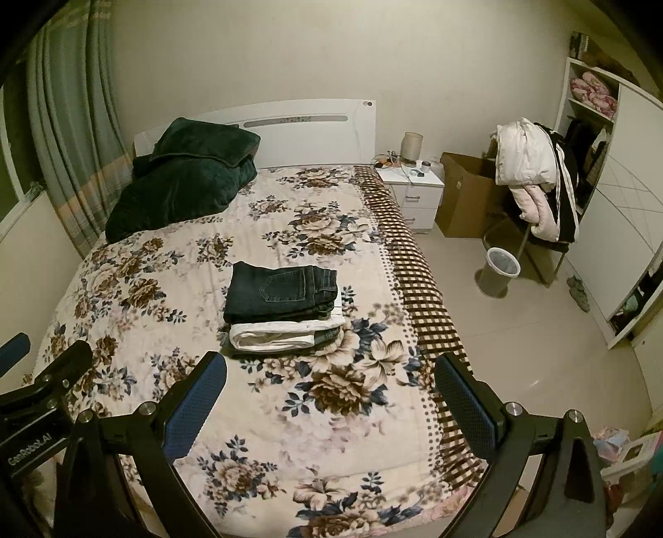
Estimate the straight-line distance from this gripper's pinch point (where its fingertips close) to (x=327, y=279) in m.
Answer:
0.52

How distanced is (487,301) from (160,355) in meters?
1.73

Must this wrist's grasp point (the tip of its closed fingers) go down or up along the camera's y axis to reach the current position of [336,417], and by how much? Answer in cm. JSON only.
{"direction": "down", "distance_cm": 30.1}

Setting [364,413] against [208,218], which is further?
[208,218]

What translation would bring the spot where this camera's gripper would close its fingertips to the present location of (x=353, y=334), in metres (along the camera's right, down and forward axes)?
(0.073, 0.123, 0.588)

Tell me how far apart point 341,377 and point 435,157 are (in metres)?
1.83

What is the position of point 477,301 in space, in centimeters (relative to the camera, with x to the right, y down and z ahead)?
(94.3, 14.2, 140.1)

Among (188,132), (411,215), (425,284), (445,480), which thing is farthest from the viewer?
(411,215)

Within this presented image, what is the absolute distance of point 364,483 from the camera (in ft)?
1.47

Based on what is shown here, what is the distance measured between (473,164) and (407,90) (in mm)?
861

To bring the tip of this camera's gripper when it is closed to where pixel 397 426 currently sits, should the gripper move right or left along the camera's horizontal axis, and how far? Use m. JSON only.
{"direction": "right", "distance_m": 0.169}

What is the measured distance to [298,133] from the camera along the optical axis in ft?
4.88

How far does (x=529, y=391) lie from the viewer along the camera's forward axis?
97.4cm

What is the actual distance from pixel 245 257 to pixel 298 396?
582 mm

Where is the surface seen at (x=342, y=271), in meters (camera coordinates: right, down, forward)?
(0.051, -0.029, 0.891)

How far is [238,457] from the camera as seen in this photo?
474 mm

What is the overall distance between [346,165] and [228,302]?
52.49 inches

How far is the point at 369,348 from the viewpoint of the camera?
685 mm

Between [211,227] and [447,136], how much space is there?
5.847 ft

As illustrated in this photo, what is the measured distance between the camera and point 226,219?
1145 mm

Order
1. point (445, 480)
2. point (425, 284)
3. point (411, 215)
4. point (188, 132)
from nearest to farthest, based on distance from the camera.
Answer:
point (445, 480) < point (425, 284) < point (188, 132) < point (411, 215)

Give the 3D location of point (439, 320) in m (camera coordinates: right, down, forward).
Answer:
(0.355, 0.129, 0.743)

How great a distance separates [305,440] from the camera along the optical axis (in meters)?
0.51

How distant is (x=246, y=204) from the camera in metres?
1.24

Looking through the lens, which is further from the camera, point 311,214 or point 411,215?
point 411,215

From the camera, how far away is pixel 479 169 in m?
1.75

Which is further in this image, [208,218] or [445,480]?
[208,218]
